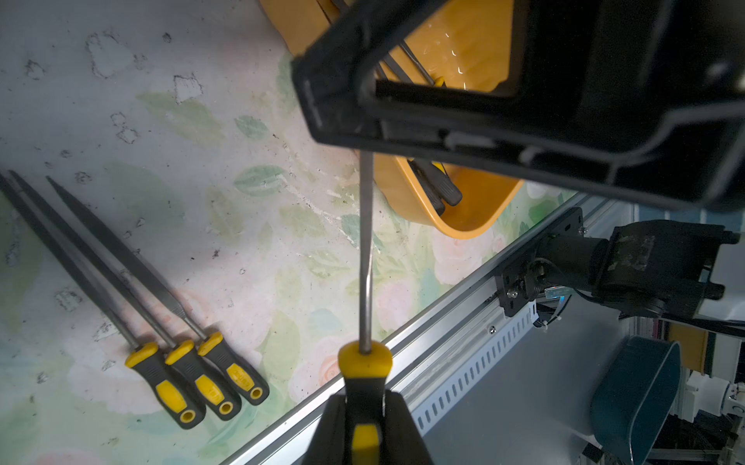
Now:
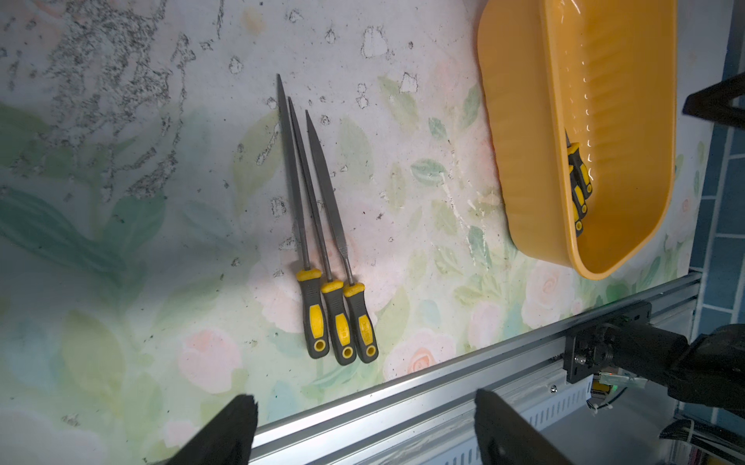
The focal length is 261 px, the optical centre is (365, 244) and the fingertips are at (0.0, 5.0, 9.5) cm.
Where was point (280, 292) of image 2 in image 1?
[121, 380]
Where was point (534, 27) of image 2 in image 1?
out of view
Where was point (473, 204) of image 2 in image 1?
[335, 192]
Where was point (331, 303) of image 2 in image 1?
[184, 370]
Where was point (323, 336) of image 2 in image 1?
[187, 406]
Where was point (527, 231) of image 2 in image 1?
[399, 204]
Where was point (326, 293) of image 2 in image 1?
[173, 364]
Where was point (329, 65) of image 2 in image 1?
[53, 108]
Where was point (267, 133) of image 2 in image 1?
[4, 224]
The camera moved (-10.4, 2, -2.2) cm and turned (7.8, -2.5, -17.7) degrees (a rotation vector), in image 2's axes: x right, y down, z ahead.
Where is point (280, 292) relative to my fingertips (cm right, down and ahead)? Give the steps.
Match in image 1: (121, 380)
Lens distortion: small
Corrected for the turn = (121, 380) rotated by (-7.8, 2.5, 17.7) degrees = (92, 337)
Disparity in x = 92 − 280 = -188 px
Pixels from centre = 92 − 365 = -273 px
Depth = (focal length × move right − pixels from centre × move ahead) ÷ disparity = (261 × (-10.4) − (-273) × (-2.2)) ÷ (-188) = (-2714.4 − 600.6) ÷ (-188) = -3315 ÷ (-188) = 17.6 cm
Right of the camera ≈ -5.7 cm
Down from the camera ≈ 3.0 cm
From the fingertips = (right, down, depth) − fingertips = (-5.7, 3.0, 17.6) − (0.0, 5.0, 9.5) = (-5.7, -2.0, 8.1) cm
Would closing now pinch that exact spot? no
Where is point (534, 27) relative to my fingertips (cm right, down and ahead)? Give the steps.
Match in image 1: out of view, so can't triangulate
Depth ≈ 16.6 cm
Right of the camera ≈ 10.7 cm
Down from the camera ≈ -13.0 cm
From the fingertips = (right, down, depth) − fingertips = (10.7, -13.0, 16.6) − (0.0, 5.0, 9.5) = (10.7, -18.0, 7.1) cm
Would closing now pinch that exact spot? no
